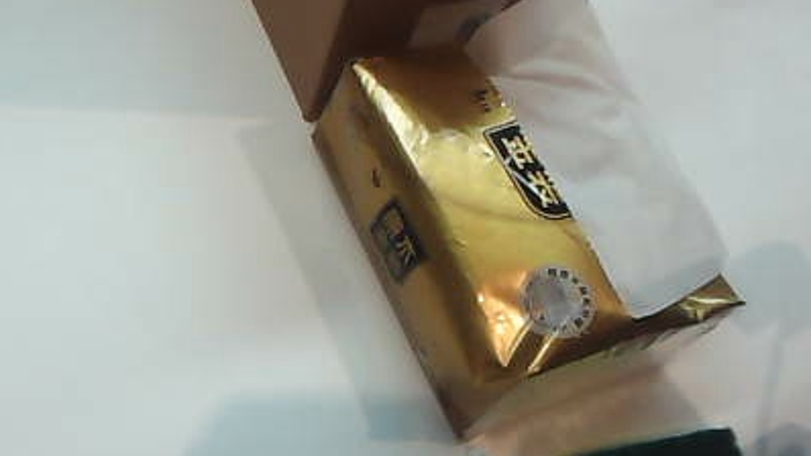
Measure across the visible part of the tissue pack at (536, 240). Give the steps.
True size ≈ 12.5 cm
Edges: (445, 48), (592, 357)
Size in the image = √((592 − 445)² + (357 − 48)²) = 342 px
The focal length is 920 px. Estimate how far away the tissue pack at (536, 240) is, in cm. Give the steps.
Distance from the camera = focal length × true size ÷ size in the image = 920 × 12.5 ÷ 342 = 33.6 cm
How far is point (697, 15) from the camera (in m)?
0.487
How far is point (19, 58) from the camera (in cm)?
39.4
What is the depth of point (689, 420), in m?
0.355
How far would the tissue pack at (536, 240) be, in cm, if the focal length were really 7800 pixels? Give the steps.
Distance from the camera = focal length × true size ÷ size in the image = 7800 × 12.5 ÷ 342 = 285.1 cm
